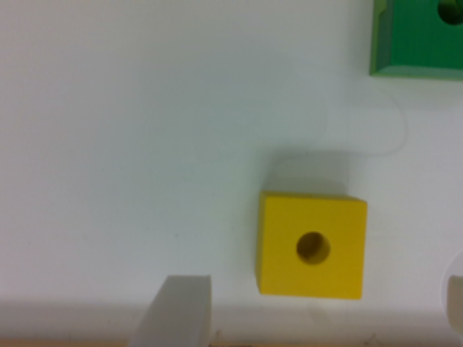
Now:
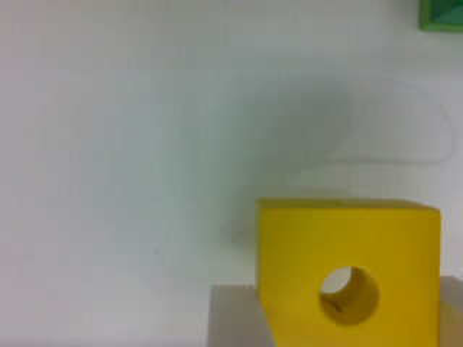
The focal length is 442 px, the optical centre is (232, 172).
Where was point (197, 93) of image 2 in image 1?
[211, 120]
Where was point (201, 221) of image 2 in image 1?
[213, 208]
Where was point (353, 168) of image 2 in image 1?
[317, 172]
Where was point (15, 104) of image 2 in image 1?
[88, 127]
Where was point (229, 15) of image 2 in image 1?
[233, 67]
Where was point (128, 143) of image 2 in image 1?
[163, 154]
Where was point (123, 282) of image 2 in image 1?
[159, 248]
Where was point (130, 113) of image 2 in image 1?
[165, 133]
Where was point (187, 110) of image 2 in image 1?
[204, 132]
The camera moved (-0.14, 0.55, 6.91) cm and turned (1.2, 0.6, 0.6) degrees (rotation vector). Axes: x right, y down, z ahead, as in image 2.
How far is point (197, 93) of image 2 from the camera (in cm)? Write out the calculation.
Same point in image 1: (211, 120)
Lens distortion: small
With the camera's turn undone = (211, 120) rotated by (-1.2, -0.6, -0.6) degrees = (206, 130)
Disparity in y = 130 − 93 = 37 px
Pixels from centre = 130 − 172 = -42 px
Depth = (focal length × move down − pixels from centre × move ahead) ÷ disparity = (442 × 0.55 − (-42) × 6.91) ÷ 37 = (243.1 − (-290.22)) ÷ 37 = 533.32 ÷ 37 = 14.4 cm
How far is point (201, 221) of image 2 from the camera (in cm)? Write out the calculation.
Same point in image 1: (213, 208)
Lens distortion: small
With the camera's turn undone = (213, 208) rotated by (-1.2, -0.6, -0.6) degrees = (209, 218)
Disparity in x = 209 − 201 = 8 px, too small to triangulate
Estimated depth ≈ 15.0 cm
